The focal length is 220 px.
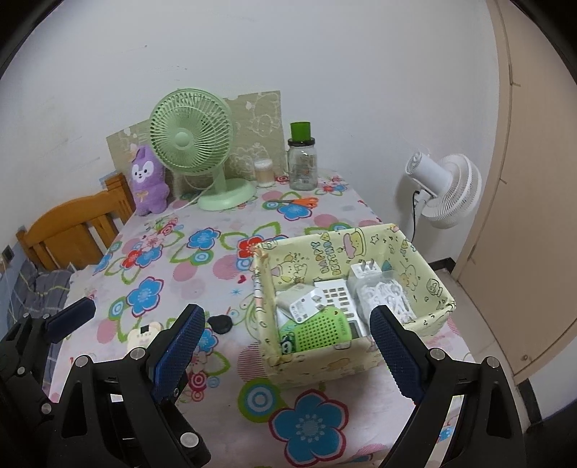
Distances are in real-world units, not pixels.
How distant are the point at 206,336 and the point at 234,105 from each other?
61.3 cm

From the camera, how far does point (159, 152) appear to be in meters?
0.444

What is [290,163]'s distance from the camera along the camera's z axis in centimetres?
57.1

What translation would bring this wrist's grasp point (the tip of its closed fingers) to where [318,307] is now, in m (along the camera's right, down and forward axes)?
(0.037, 0.036, 0.129)

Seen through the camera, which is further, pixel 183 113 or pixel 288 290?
pixel 183 113

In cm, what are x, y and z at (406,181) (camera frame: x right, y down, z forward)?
(49.2, -26.6, 78.9)

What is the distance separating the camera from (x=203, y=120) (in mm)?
382

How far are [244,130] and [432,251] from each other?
3.886 feet

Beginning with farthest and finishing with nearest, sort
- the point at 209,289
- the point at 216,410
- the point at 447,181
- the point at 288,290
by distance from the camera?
the point at 447,181 → the point at 209,289 → the point at 288,290 → the point at 216,410

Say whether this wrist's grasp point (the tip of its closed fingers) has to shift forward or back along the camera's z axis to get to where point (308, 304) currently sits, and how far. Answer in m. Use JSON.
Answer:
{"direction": "forward", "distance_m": 0.126}

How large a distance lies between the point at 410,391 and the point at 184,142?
1.691 ft

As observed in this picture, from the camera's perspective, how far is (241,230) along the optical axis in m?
0.481

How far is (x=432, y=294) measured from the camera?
8.10 inches

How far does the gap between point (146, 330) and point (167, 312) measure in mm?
50

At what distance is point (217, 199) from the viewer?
571 mm

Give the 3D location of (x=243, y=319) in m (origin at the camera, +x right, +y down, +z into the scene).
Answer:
(-0.062, 0.105, 0.302)

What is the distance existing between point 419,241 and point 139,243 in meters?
1.235

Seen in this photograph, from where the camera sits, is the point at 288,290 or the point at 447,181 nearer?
the point at 288,290

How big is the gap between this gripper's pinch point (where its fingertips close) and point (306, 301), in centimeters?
13.0

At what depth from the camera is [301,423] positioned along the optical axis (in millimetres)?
186

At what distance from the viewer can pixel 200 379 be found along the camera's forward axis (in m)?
0.233

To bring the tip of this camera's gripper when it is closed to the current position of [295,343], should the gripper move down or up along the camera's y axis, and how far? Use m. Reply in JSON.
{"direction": "down", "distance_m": 0.079}

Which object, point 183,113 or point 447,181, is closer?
point 183,113

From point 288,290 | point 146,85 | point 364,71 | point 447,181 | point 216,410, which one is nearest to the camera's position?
point 216,410

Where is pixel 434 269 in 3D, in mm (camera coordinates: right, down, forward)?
(968, 151, 1227)

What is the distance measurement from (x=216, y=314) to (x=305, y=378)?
7.11 inches

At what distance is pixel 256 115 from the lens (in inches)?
22.95
